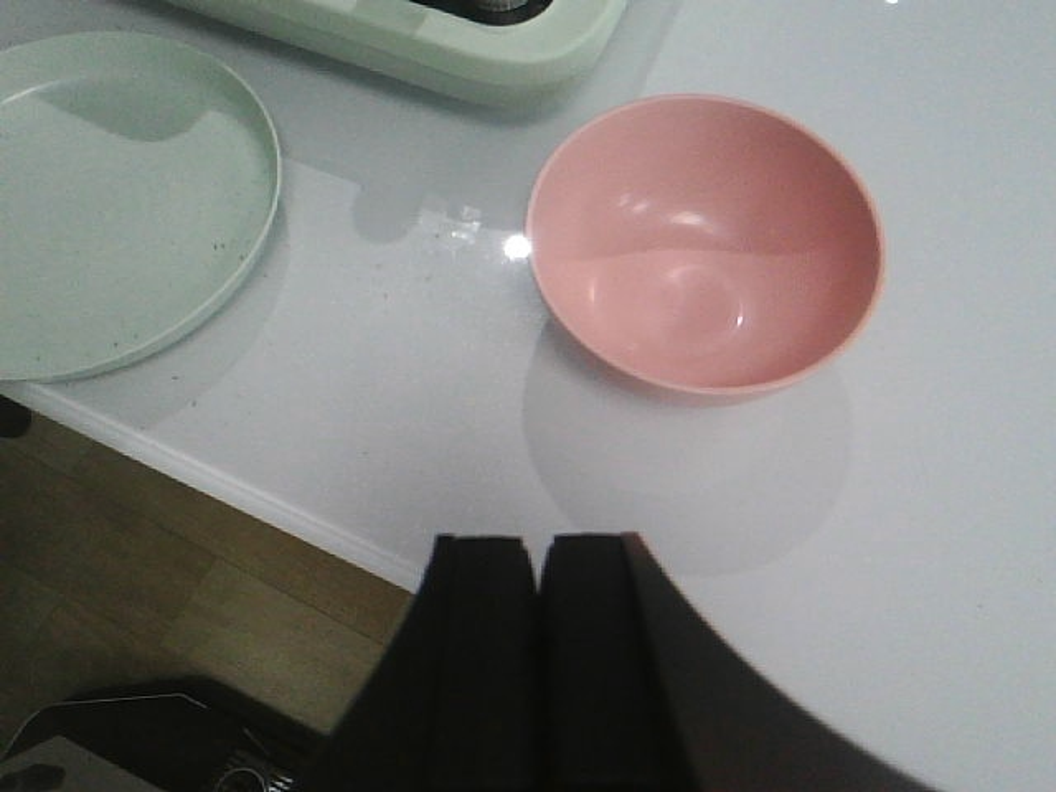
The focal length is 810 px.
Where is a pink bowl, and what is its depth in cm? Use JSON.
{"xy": [705, 240], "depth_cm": 36.0}
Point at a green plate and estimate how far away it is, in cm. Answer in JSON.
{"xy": [141, 149], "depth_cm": 38.5}
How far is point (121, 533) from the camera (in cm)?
112.9
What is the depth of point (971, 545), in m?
0.318
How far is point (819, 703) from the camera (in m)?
0.293
